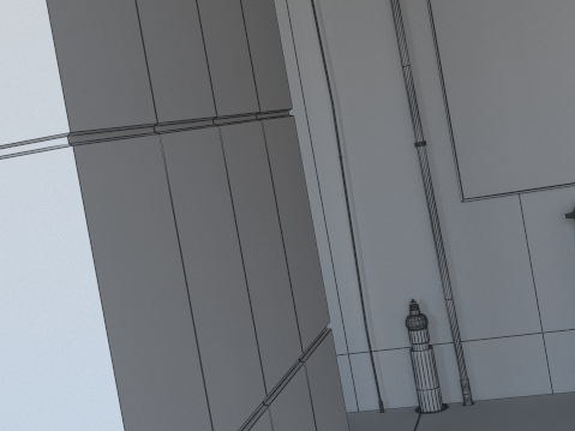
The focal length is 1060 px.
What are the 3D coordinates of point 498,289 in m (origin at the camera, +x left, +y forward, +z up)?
(-1.06, 5.51, -0.37)

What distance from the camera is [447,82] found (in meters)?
5.43

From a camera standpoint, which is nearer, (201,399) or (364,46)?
(201,399)

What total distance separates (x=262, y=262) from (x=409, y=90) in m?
2.39

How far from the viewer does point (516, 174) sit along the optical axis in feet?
17.8

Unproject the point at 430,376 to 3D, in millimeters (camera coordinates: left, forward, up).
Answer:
(-719, 5515, -814)

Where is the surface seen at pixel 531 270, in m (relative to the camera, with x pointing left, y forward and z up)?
(-1.22, 5.47, -0.27)

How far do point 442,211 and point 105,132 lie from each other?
349 cm

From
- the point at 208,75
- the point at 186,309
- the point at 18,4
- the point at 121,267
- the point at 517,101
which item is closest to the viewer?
the point at 18,4

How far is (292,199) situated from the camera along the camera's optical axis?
3.78 m

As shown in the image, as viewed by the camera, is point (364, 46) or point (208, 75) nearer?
point (208, 75)

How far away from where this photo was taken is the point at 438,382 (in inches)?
219

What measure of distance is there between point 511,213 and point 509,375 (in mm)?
829

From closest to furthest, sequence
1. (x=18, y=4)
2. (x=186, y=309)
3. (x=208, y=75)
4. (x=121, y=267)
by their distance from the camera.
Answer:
(x=18, y=4) < (x=121, y=267) < (x=186, y=309) < (x=208, y=75)

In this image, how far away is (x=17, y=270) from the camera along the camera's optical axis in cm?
210

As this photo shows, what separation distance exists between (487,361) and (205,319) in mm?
3186

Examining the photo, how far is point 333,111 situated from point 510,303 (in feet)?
4.34

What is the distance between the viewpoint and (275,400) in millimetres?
3178

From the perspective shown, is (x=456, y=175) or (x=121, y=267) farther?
(x=456, y=175)

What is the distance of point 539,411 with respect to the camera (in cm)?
526

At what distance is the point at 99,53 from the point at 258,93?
4.38 ft

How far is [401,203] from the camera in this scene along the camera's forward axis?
5567 millimetres

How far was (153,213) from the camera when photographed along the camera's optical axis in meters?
2.42
